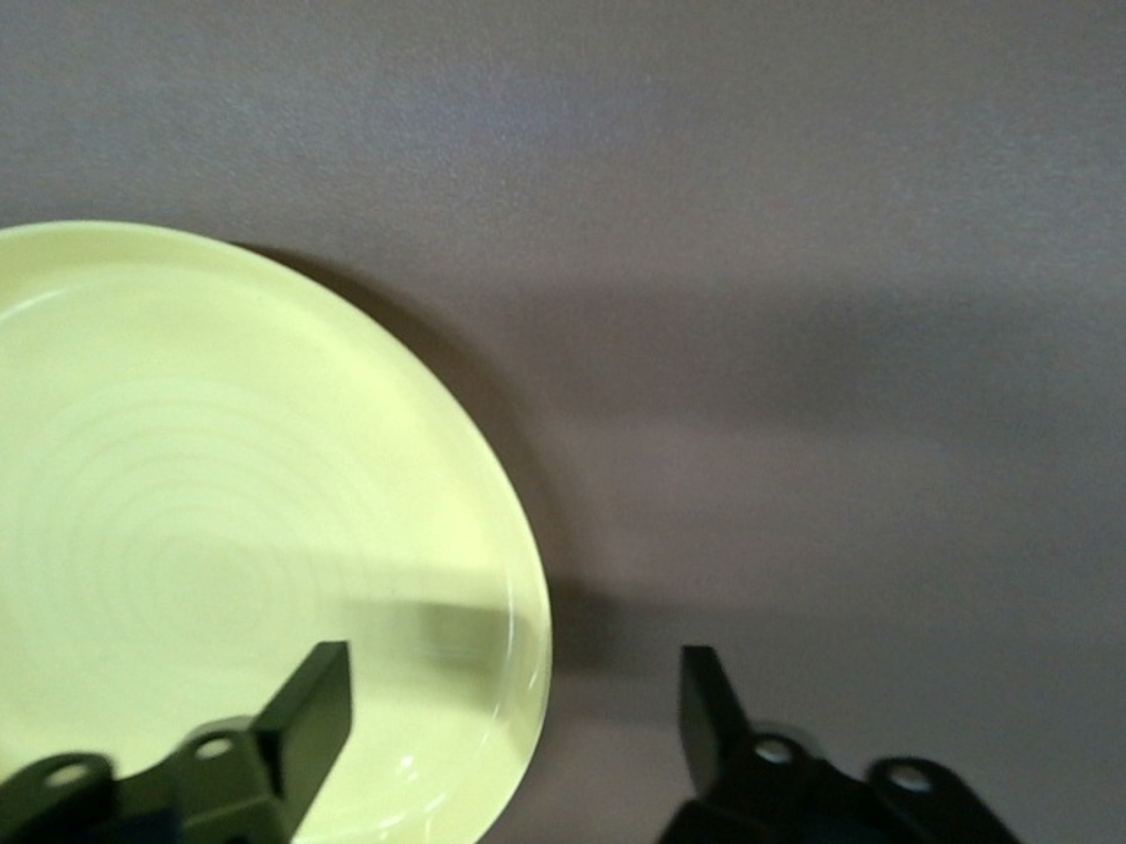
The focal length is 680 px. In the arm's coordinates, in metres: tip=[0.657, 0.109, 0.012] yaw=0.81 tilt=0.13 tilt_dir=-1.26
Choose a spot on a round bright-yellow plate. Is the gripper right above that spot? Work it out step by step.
Round bright-yellow plate: pixel (243, 482)
Going straight down, the gripper lands at: (523, 669)
Error right in the image ≈ -0.067 m
Error up in the image ≈ 0.045 m
Image right, in the arm's axes = (cos(yaw), sin(yaw)) = (cos(0.81), sin(0.81)) = (0.689, 0.724)
Image up, in the arm's axes = (-sin(yaw), cos(yaw)) = (-0.724, 0.689)
Move = error right · image right + error up · image up = -0.067 · (0.689, 0.724) + 0.045 · (-0.724, 0.689) = (-0.079, -0.018) m
Goal = tip + move = (0.657, 0.109) + (-0.079, -0.018) = (0.578, 0.091) m
Length of the move = √((-0.079)² + (-0.018)²) = 0.081 m
Lined up (within 0.02 m)? 0.081 ≥ 0.02, so no
